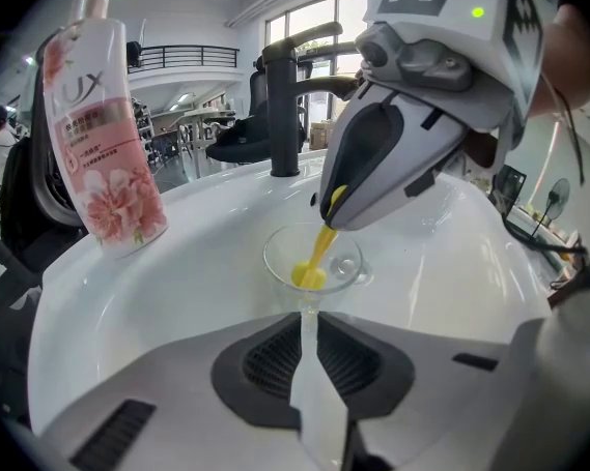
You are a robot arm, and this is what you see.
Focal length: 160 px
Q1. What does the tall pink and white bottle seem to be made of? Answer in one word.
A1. Plastic

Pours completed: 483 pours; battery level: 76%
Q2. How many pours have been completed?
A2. 483 pours have been completed.

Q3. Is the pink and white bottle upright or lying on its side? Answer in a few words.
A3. It is upright.

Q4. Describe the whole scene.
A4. Two grippers are working over a white sink basin with a black faucet, and one of them holds something yellow over a clear cup. A pink and white bottle with a flower design stands on the left. Behind the sink is a bright room with large windows, a dark chair and an upper level with a railing.

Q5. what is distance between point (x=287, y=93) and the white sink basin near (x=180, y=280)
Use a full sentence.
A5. The vector from point (x=287, y=93) to the white sink basin near (x=180, y=280) has a length of 22.5 cm.

